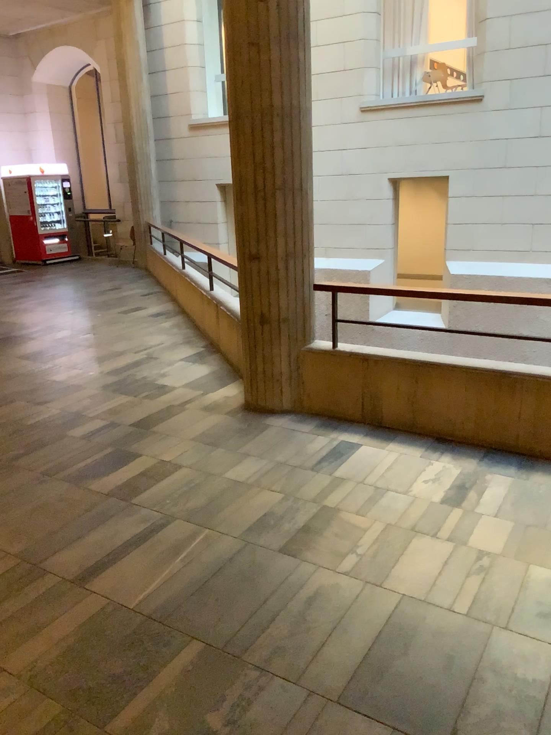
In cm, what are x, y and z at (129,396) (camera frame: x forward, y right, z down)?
(475, -113, 29)

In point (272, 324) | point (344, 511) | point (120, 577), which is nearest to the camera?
point (120, 577)

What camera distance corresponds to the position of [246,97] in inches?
149

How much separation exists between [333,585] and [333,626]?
24cm

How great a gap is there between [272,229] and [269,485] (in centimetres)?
165

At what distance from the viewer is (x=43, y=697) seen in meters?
2.00

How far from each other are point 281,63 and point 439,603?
10.1 feet

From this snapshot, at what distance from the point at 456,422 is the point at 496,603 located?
154 cm

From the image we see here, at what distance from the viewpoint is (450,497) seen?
3133mm

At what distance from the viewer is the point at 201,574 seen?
2596mm

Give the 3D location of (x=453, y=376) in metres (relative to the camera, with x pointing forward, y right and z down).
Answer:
(3.75, 1.10, 0.10)

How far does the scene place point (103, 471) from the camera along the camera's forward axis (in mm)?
3559

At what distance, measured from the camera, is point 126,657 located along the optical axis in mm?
2154

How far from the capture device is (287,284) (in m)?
4.07

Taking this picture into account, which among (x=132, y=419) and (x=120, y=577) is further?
(x=132, y=419)

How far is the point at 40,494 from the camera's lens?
3326 mm

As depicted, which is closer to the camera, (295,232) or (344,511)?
(344,511)

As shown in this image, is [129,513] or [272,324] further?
[272,324]

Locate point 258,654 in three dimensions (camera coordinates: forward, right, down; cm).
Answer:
(214, -6, 104)

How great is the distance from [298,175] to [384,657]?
114 inches

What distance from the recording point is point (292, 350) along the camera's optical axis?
421cm

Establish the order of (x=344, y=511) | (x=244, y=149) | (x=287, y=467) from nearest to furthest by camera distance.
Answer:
(x=344, y=511), (x=287, y=467), (x=244, y=149)

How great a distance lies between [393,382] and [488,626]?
6.27 ft
